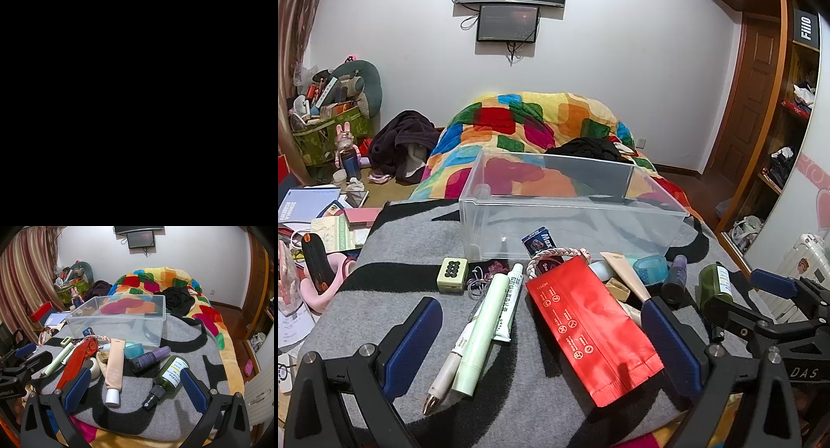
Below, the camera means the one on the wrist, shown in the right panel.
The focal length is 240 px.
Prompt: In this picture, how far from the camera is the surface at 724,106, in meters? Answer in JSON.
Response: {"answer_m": 1.732}

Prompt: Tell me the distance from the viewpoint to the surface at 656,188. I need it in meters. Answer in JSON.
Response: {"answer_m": 0.327}

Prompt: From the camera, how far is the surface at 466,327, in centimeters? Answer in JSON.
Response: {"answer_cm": 16.8}

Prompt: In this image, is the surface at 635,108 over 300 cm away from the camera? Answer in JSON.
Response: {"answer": false}

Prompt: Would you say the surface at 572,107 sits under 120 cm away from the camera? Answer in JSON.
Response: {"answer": true}

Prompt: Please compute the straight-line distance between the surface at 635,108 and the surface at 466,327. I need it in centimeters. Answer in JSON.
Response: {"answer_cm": 209.4}

